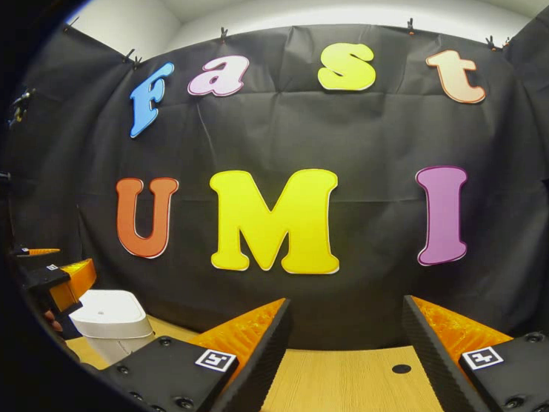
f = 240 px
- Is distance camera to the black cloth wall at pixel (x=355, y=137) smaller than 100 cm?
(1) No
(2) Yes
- (2) Yes
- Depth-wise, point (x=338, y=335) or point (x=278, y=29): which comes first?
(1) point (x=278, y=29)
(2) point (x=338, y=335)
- (2) point (x=338, y=335)
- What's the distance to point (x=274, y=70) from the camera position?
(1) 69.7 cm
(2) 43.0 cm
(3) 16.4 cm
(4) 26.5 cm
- (1) 69.7 cm
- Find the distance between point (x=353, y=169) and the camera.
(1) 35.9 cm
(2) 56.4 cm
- (2) 56.4 cm
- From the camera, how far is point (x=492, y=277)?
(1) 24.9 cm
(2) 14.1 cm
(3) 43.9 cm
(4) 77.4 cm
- (3) 43.9 cm
